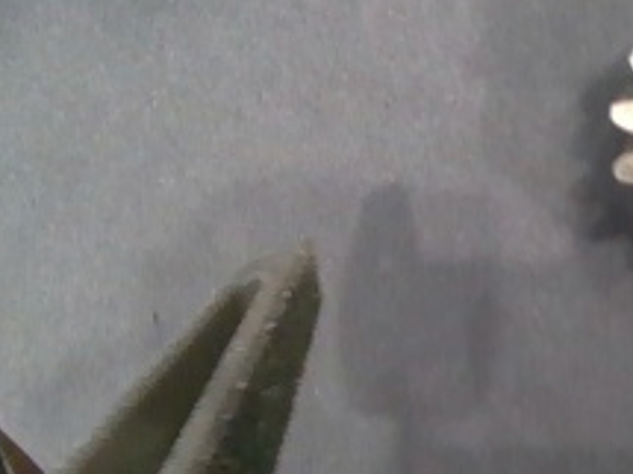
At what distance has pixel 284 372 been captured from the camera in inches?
4.54

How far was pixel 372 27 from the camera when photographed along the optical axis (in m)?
0.167

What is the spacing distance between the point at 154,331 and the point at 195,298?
12 millimetres

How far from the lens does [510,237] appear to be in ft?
0.549

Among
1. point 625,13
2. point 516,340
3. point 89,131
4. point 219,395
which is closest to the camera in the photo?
point 219,395

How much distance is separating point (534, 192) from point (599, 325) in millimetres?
27

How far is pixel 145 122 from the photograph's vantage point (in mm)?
188

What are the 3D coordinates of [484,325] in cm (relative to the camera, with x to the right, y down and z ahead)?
(3.0, 1.6, 17.4)

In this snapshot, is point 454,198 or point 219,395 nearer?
point 219,395

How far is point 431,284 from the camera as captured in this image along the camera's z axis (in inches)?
6.91

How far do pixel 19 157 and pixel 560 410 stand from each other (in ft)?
0.366

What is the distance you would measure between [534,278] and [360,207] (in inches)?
1.32

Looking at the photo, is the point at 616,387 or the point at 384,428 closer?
the point at 616,387

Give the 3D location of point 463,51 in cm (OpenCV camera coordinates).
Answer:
(2.5, -3.1, 16.2)

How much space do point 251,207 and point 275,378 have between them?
76 mm

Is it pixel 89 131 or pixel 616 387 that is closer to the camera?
pixel 616 387

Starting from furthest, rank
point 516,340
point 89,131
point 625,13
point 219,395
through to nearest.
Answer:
point 89,131 > point 516,340 > point 625,13 > point 219,395

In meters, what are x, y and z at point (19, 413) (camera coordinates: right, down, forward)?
(-0.059, 0.037, 0.218)

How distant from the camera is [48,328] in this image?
0.209m

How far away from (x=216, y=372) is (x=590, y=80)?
85 mm

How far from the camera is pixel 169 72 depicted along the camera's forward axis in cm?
18.4

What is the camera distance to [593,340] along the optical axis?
16.7cm

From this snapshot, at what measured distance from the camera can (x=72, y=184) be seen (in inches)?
7.77
